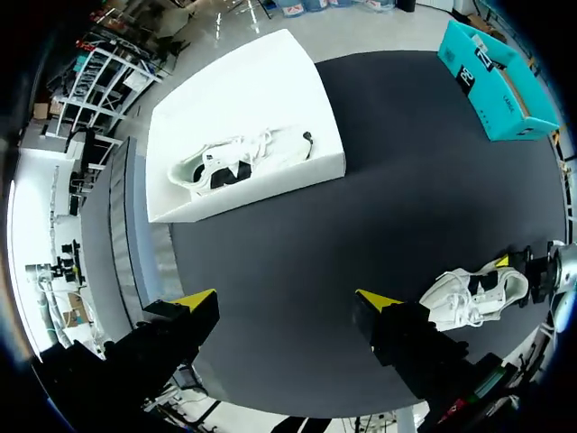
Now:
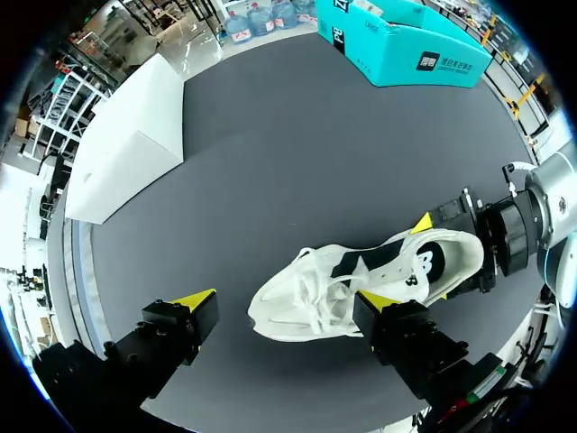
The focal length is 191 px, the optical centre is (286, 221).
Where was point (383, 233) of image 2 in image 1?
[482, 261]
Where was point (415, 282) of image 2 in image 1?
[501, 300]
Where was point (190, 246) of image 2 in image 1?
[357, 264]
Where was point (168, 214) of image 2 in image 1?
[328, 230]
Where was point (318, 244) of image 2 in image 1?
[452, 267]
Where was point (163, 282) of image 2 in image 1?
[315, 295]
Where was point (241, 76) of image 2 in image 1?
[386, 88]
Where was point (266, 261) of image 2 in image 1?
[421, 278]
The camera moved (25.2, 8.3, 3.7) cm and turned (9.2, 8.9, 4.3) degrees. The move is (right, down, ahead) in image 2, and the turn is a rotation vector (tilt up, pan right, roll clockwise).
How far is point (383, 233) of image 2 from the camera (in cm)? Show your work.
Match in image 1: (482, 261)
Lens distortion: too large to triangulate
Estimated depth ≈ 24.7 cm
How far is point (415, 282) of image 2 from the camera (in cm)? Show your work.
Match in image 1: (501, 300)
Lens distortion: too large to triangulate
Estimated depth ≈ 14.3 cm
